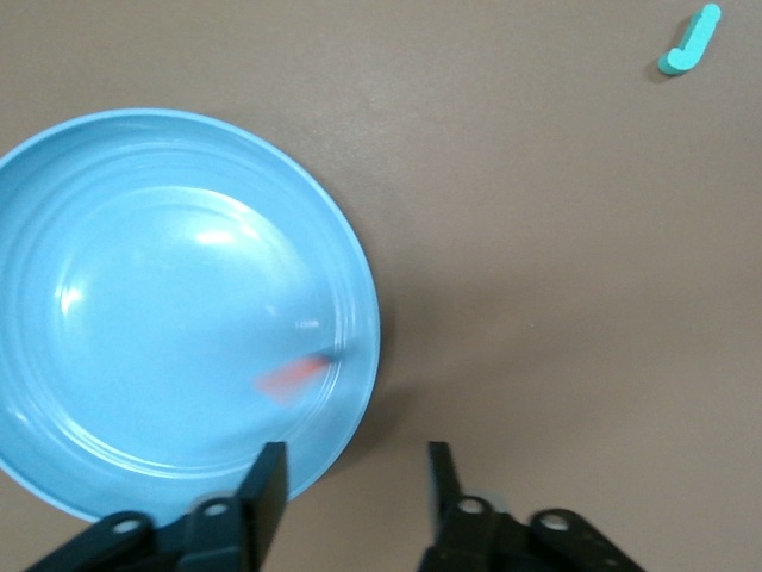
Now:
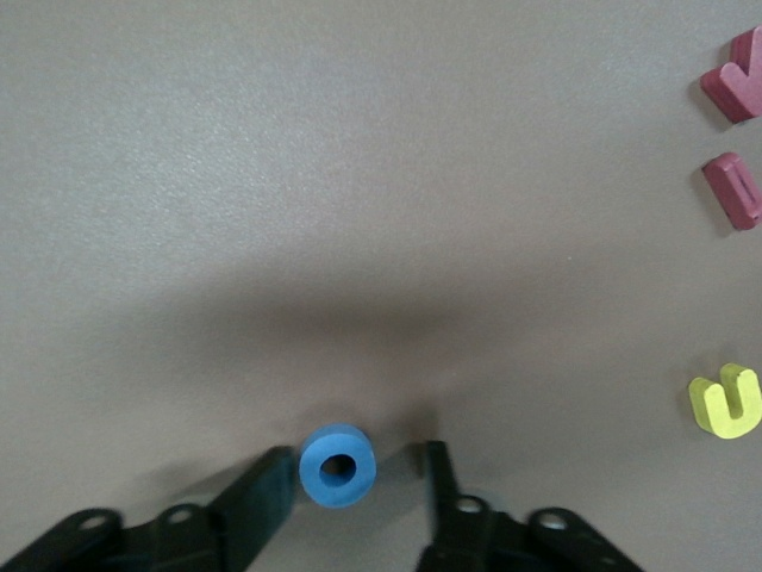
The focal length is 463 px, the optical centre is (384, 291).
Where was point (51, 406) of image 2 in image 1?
[736, 190]
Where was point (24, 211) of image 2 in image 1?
[742, 72]
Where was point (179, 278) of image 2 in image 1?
out of view
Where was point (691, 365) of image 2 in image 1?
out of view
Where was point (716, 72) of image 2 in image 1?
out of view
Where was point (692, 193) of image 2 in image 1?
out of view
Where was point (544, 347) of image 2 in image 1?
out of view
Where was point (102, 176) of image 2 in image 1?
out of view
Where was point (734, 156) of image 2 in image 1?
out of view
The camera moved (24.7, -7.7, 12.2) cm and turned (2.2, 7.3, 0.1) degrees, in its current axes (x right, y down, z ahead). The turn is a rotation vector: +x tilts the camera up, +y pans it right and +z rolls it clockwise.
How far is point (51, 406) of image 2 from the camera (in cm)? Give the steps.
In image 1: (736, 190)
Lens distortion: small
Without the rotation = (736, 190) rotated by (-2.2, -7.3, -0.1) degrees = (649, 215)
Parallax in x = 649 - 51 = 598 px
Pixels from centre = 649 - 384 = 265 px
Depth = (focal length * move right - pixels from centre * move ahead) / parallax = (463 * 24.7 - 265 * 12.2) / 598 = (11436.1 - 3233) / 598 = 8203.1 / 598 = 13.7 cm
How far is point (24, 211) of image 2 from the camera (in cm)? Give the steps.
In image 1: (742, 72)
Lens distortion: small
Without the rotation = (742, 72) rotated by (-2.2, -7.3, -0.1) degrees = (651, 110)
Parallax in x = 651 - 24 = 627 px
Pixels from centre = 651 - 384 = 267 px
Depth = (focal length * move right - pixels from centre * move ahead) / parallax = (463 * 24.7 - 267 * 12.2) / 627 = (11436.1 - 3257.4) / 627 = 8178.7 / 627 = 13.0 cm
